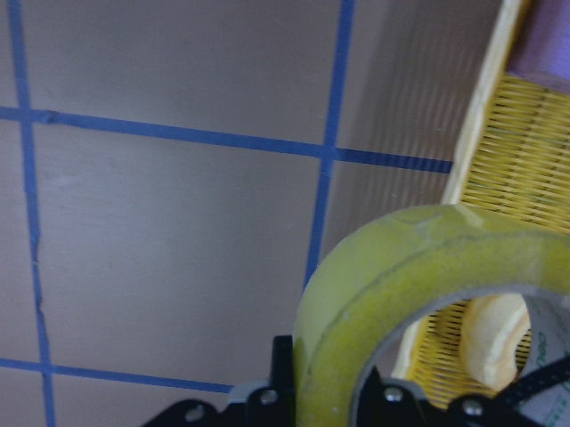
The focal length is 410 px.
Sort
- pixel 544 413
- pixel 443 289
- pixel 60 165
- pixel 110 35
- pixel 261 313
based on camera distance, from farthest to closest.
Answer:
1. pixel 261 313
2. pixel 60 165
3. pixel 110 35
4. pixel 544 413
5. pixel 443 289

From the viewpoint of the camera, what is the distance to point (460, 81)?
310mm

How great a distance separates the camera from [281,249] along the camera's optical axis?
0.356m

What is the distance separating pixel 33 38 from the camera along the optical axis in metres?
0.305

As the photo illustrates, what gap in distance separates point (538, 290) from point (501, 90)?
0.754 feet

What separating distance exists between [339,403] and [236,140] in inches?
9.50

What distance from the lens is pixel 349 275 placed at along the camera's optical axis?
0.434 ft

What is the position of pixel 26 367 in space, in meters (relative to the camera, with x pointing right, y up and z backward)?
(-0.254, -0.150, -0.401)

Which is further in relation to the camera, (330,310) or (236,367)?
(236,367)

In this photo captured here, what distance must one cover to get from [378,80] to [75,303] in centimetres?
32.6

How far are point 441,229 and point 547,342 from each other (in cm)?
7.8

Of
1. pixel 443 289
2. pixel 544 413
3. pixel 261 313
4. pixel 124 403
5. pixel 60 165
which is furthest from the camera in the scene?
pixel 124 403

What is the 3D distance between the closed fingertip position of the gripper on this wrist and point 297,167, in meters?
0.197

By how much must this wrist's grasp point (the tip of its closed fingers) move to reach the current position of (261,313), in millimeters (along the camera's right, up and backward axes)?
(-35, -33, -216)

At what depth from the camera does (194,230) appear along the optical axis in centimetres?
35.1

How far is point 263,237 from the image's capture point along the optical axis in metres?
0.352

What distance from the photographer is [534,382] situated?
5.92 inches

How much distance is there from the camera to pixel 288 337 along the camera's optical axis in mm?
157

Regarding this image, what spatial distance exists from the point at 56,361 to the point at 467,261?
1.343 feet

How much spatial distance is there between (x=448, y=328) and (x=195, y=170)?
0.249 metres

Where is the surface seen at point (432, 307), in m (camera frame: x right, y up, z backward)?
(0.043, -0.028, -0.122)

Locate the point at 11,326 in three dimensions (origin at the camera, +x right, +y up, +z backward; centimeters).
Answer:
(-25.8, -10.6, -38.6)

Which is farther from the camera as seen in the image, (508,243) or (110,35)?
(110,35)

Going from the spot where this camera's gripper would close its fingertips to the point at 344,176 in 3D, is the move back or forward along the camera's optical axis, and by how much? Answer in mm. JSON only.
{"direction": "forward", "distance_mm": 174}

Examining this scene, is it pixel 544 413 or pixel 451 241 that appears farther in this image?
pixel 544 413

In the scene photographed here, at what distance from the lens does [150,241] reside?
0.356 meters

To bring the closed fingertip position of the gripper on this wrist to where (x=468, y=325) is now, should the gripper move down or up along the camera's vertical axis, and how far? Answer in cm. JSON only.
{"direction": "down", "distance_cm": 3.1}
